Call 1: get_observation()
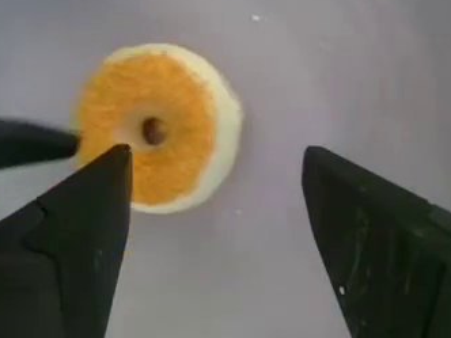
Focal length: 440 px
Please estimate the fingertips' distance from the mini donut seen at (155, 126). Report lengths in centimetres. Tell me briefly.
2.7 cm away.
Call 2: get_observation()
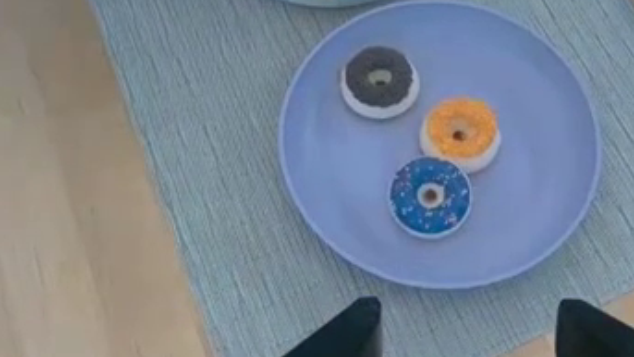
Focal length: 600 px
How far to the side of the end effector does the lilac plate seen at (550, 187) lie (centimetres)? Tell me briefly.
It comes to 7.9 cm to the right.
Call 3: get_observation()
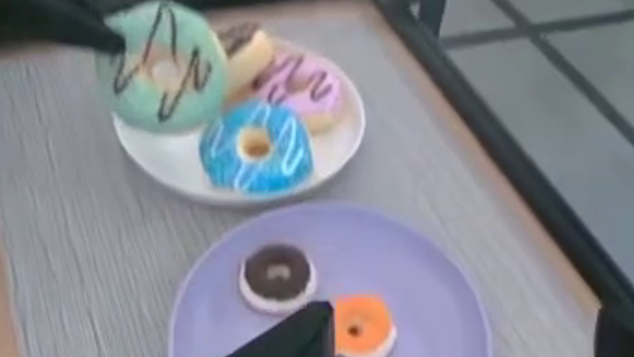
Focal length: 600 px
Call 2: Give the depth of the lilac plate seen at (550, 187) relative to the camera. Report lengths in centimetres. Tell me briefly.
Approximately 38.3 cm.
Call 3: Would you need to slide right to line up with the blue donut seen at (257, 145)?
No
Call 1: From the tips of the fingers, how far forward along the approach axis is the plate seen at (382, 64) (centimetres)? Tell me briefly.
Approximately 2.2 cm.
